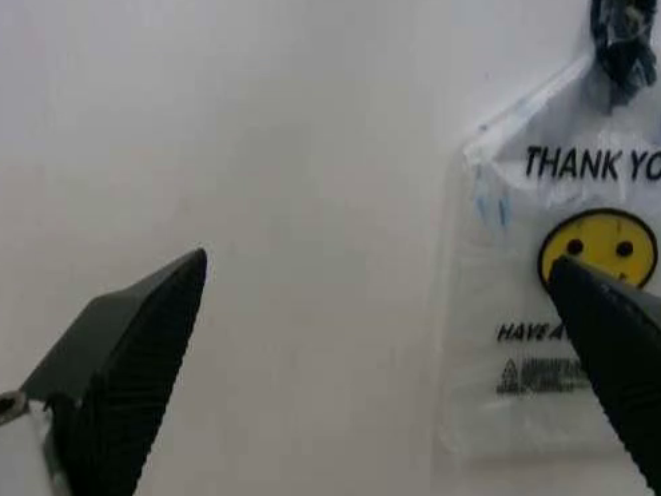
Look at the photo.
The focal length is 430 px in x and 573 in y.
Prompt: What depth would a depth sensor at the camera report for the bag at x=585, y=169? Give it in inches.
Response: Along the camera's viewing axis, the bag at x=585, y=169 is 17.9 inches out.

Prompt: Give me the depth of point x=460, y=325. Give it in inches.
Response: Measured from the camera, point x=460, y=325 is 18.9 inches away.

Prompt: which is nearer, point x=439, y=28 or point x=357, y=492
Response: In the depth comparison of point x=439, y=28 and point x=357, y=492, the closer one is point x=439, y=28.

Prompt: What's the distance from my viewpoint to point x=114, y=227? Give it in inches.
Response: The distance from the camera to point x=114, y=227 is 19.9 inches.

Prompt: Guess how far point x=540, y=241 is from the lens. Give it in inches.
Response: Looking through the camera, point x=540, y=241 is about 18.3 inches away.

